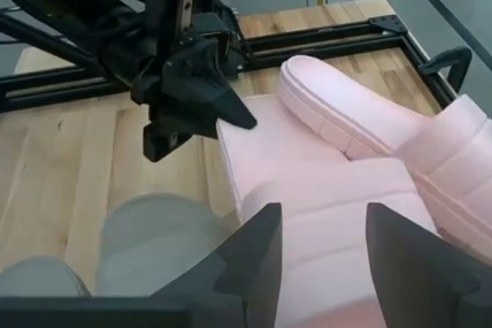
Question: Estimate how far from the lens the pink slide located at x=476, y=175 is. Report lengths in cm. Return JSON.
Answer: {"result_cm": 23.4}

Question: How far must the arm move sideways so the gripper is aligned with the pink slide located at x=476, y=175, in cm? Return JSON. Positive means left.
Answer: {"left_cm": -10.4}

